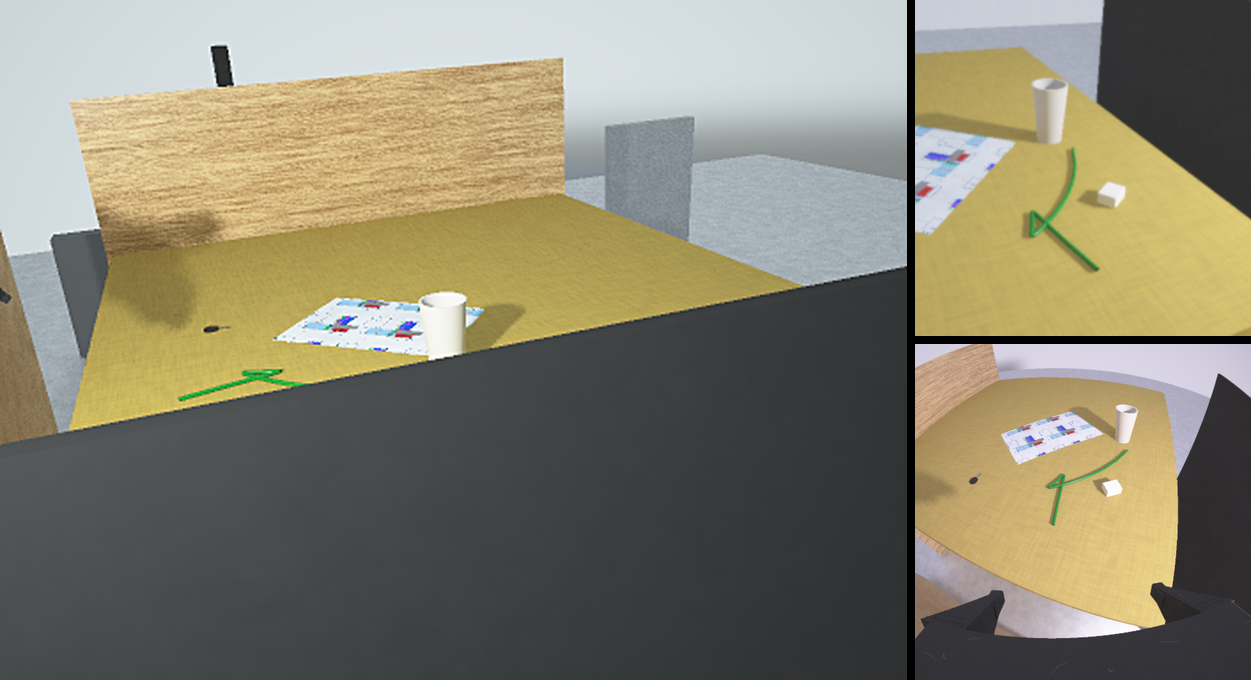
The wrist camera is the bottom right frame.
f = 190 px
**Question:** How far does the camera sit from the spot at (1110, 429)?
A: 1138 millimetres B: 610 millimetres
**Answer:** B

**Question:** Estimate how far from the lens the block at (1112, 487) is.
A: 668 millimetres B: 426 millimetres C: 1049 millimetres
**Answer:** B

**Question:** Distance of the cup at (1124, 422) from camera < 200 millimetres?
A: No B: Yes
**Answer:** A

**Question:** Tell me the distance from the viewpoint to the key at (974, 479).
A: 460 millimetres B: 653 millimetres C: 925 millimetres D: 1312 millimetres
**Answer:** A

